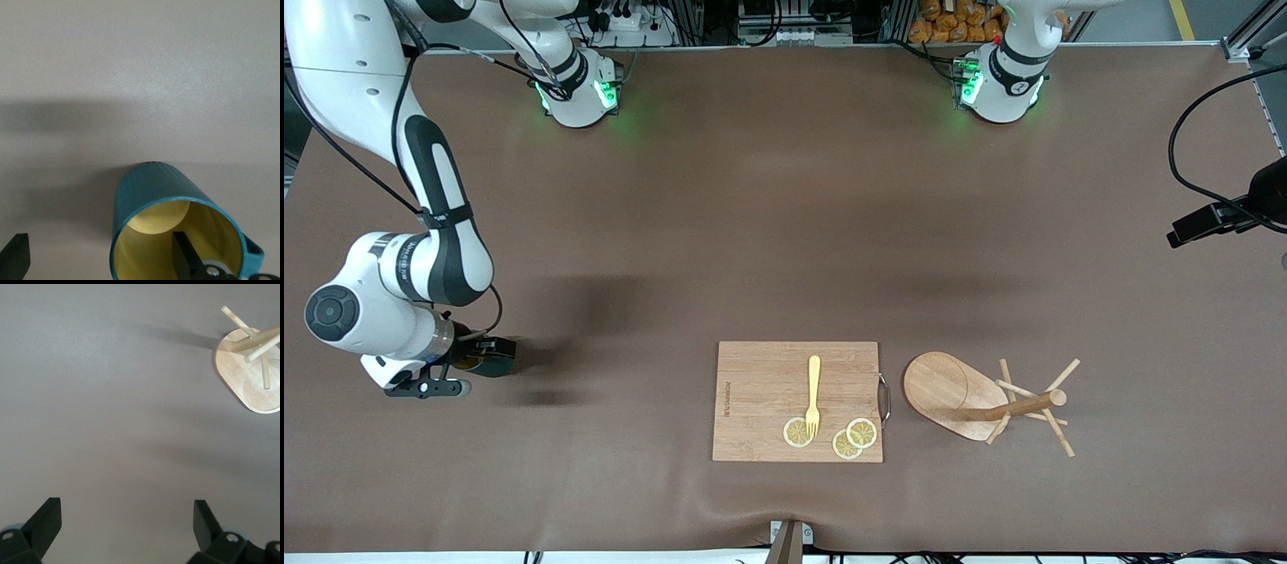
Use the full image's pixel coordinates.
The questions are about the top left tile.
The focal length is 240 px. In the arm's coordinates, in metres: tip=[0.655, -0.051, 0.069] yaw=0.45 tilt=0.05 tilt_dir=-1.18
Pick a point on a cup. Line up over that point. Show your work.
Cup: pixel (150, 259)
Where the gripper would land: (105, 198)
Gap right in the picture ≈ 0.038 m
Gap up in the picture ≈ -0.037 m
Picture right, in the arm's axes = (cos(yaw), sin(yaw)) = (cos(0.45), sin(0.45)) = (0.900, 0.435)
Picture up, in the arm's axes = (-sin(yaw), cos(yaw)) = (-0.435, 0.900)
Move = gap right × picture right + gap up × picture up = 0.038 × (0.900, 0.435) + (-0.037) × (-0.435, 0.900) = (0.050, -0.017) m
Target = tip + move = (0.655, -0.051) + (0.050, -0.017) = (0.705, -0.068) m
Distance to move = √(0.050² + (-0.017)²) = 0.053 m
Lined up before the move (within 0.02 m)? 0.053 ≥ 0.02, so no
